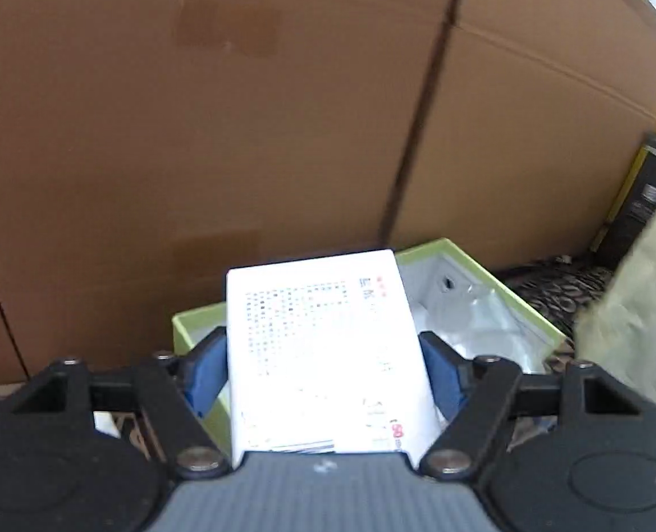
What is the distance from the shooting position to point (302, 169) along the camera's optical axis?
0.308 meters

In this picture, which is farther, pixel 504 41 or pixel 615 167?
pixel 615 167

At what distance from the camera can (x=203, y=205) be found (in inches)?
11.15

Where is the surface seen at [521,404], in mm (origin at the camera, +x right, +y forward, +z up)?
(44, 87, -33)

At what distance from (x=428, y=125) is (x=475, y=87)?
0.195 feet

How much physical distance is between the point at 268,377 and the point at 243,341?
0.016 m

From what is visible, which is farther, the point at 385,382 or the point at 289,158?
the point at 289,158

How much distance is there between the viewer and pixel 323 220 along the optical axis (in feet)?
1.151

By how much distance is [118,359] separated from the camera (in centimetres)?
32.3

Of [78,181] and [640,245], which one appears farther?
[640,245]

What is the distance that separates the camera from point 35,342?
271 millimetres

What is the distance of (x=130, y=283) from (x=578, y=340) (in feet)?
1.600

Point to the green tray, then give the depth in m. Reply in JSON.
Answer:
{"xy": [475, 309], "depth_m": 0.395}

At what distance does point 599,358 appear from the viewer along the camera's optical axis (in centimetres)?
40.0

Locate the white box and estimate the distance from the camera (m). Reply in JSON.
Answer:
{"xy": [322, 354], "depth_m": 0.136}

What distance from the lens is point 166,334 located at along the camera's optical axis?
33.6 centimetres

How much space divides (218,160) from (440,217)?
24.1 centimetres

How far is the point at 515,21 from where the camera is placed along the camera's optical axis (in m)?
0.308

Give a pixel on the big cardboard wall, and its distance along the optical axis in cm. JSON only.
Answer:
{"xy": [207, 91], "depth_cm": 23.5}

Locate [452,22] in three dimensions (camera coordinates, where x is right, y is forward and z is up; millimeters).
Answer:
(99, 284, 190)
